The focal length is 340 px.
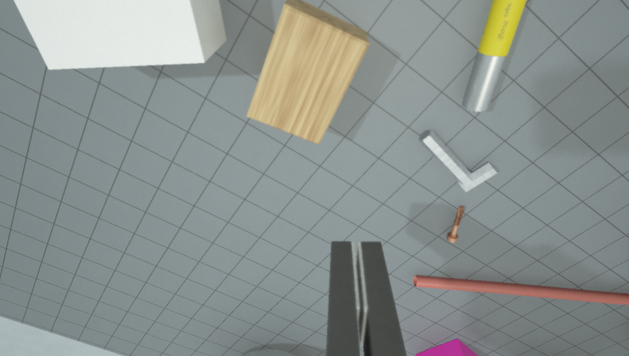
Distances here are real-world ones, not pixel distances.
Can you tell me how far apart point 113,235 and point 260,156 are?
4.24 inches

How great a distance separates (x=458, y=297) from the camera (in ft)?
0.73

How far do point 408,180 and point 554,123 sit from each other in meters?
0.07

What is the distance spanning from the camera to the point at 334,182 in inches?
6.82

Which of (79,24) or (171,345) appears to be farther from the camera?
(171,345)

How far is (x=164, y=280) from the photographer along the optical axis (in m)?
0.22

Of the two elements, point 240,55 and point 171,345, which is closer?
point 240,55

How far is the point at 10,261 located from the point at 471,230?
28.1cm

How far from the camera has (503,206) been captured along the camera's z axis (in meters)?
0.18

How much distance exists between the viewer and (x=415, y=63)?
0.451 ft

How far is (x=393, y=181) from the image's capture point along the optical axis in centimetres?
17.1

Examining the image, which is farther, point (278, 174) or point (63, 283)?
point (63, 283)

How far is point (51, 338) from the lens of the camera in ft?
5.99

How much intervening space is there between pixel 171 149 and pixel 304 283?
11.7 cm

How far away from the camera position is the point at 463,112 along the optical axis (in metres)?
0.15

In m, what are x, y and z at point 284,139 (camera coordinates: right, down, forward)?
(-0.014, -0.018, 0.160)

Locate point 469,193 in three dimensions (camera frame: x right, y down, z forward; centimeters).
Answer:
(7.9, 0.8, 17.4)
